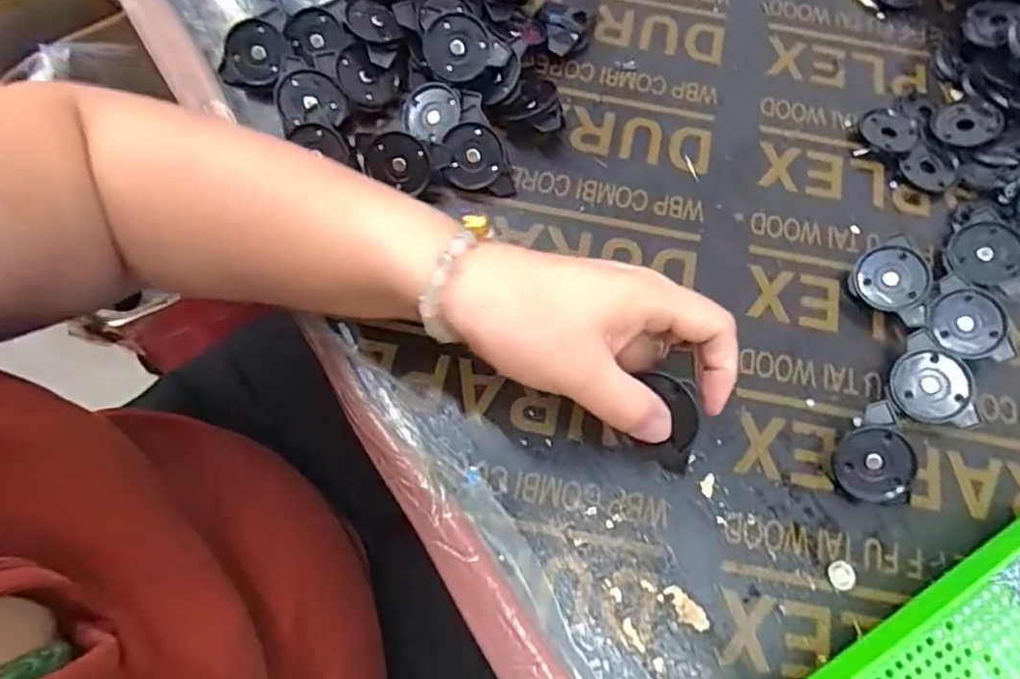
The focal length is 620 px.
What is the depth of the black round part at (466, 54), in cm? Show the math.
Endpoints: (440, 16), (500, 67)
True span: about 5.2 cm
Span in the image = sqrt((500 - 440)^2 + (67 - 16)^2) = 79 px
Depth = focal length * true span / span in the image = 620 * 5.2 / 79 = 40.8 cm
